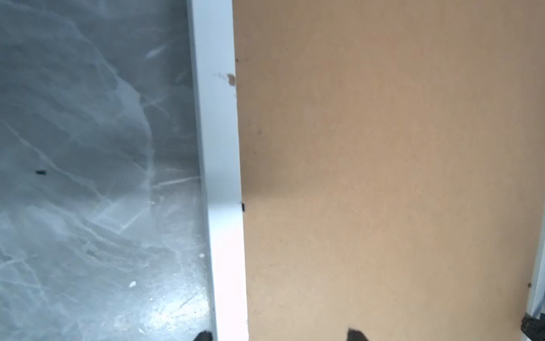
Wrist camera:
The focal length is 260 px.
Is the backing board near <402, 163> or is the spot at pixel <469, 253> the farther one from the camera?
spot at pixel <469, 253>
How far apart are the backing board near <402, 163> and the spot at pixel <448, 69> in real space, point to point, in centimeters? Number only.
6.8
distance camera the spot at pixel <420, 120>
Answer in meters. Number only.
0.178
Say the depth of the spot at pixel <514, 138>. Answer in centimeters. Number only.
21.6
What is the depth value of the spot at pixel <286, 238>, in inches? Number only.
6.2
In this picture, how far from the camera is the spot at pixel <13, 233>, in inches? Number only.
5.1
